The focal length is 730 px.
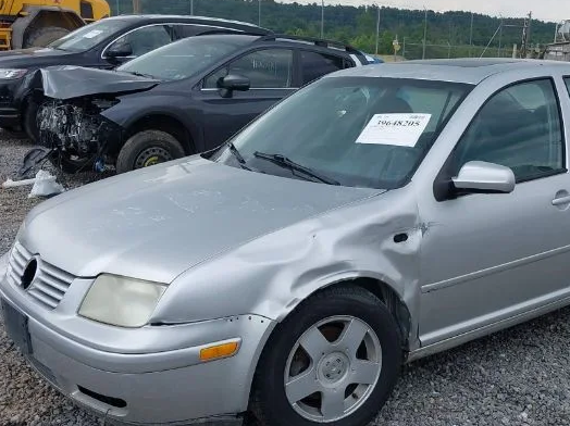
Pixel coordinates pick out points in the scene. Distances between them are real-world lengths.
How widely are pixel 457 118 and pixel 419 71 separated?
24.9 inches

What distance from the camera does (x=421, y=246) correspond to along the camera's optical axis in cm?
320

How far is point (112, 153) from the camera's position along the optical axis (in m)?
7.22

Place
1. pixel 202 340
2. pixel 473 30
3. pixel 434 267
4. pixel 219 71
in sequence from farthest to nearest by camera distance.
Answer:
pixel 473 30 → pixel 219 71 → pixel 434 267 → pixel 202 340

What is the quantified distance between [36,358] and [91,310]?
42 cm

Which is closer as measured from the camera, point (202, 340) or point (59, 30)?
point (202, 340)

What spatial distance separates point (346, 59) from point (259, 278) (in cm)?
586

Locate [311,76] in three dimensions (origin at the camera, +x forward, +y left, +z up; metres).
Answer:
(8.08, -0.30, 1.48)

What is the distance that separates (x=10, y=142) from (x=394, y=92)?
307 inches

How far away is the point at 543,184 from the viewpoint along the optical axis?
12.1ft

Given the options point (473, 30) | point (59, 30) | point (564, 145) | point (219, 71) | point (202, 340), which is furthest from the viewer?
point (473, 30)

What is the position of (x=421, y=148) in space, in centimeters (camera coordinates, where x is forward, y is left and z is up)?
(340, -64, 30)

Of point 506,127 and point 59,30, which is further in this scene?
point 59,30

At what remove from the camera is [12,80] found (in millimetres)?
9762

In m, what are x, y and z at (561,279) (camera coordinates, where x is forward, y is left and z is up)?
(3.84, -1.49, -0.36)

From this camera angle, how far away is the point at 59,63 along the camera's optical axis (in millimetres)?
9905

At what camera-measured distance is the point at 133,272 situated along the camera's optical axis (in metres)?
2.80

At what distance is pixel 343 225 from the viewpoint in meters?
3.01

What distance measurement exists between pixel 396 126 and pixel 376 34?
2921 centimetres

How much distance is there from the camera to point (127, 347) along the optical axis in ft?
8.75

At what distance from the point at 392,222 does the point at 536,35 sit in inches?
1463

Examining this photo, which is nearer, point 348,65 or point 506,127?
point 506,127

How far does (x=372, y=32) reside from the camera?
3270 cm
